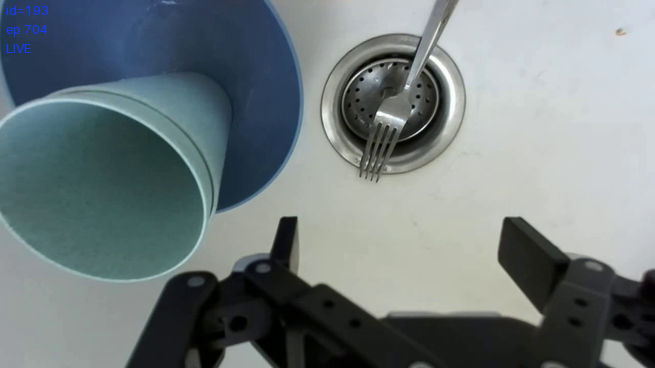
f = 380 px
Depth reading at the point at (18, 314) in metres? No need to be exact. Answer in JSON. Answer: {"estimate_m": 0.44}
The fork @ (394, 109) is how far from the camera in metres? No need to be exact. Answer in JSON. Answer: {"estimate_m": 0.30}
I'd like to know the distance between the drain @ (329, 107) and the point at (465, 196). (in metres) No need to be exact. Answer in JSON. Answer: {"estimate_m": 0.14}
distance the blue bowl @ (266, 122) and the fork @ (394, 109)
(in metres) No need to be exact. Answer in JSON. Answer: {"estimate_m": 0.10}
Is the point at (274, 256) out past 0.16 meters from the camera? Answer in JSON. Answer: {"estimate": false}
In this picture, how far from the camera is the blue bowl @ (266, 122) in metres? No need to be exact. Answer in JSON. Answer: {"estimate_m": 0.27}
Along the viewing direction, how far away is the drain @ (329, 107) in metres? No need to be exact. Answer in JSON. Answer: {"estimate_m": 0.30}
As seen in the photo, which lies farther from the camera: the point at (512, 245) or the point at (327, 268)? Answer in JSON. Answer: {"estimate": "point at (327, 268)"}
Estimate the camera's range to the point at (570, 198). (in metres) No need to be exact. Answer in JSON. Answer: {"estimate_m": 0.32}
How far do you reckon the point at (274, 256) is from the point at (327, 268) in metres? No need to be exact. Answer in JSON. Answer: {"estimate_m": 0.26}
